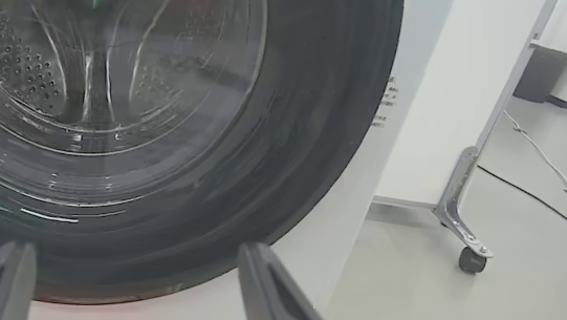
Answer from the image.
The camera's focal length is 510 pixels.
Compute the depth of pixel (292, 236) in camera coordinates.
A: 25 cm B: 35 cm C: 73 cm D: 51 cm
D
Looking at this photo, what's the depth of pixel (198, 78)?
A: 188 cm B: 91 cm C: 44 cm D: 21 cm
C
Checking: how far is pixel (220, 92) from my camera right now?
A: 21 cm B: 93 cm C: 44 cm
C
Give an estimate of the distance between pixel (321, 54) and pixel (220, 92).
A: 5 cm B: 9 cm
B
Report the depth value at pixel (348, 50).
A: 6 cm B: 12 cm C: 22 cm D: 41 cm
D
